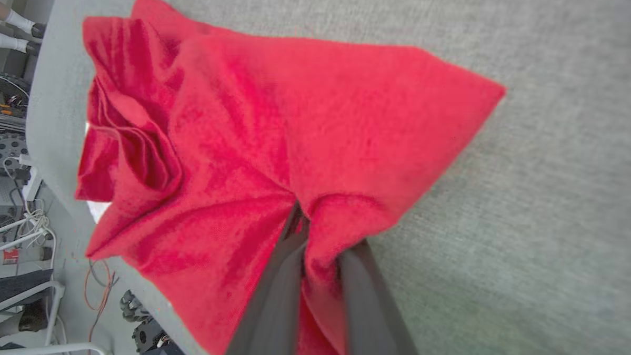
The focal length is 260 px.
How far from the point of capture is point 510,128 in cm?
8.8

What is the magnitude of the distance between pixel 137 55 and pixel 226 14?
59mm

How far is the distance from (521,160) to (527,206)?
0.016 m

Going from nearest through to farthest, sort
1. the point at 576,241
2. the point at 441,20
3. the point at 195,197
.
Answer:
1. the point at 576,241
2. the point at 441,20
3. the point at 195,197

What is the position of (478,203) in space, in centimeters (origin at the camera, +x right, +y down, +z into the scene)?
(5.7, 0.9, 9.1)

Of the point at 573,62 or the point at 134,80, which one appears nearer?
the point at 573,62

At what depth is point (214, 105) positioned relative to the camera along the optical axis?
0.126 metres

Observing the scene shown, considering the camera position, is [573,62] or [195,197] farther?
[195,197]

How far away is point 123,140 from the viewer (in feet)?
0.470

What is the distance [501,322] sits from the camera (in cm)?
8.7

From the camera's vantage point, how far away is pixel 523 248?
0.278ft

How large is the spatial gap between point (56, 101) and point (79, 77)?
7.0cm

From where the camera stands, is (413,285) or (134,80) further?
(134,80)

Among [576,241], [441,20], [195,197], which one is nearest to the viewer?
[576,241]

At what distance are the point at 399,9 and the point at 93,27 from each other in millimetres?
179

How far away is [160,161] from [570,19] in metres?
0.186

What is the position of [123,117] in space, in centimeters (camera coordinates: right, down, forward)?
(-11.3, -3.6, 14.8)

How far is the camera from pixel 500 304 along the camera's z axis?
87 millimetres

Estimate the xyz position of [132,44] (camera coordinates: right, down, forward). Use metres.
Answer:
(-0.111, -0.081, 0.151)

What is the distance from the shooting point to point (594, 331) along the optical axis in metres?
0.076

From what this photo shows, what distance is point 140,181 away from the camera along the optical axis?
140 millimetres

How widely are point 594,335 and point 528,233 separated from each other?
3.6 centimetres

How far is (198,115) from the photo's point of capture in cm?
12.9
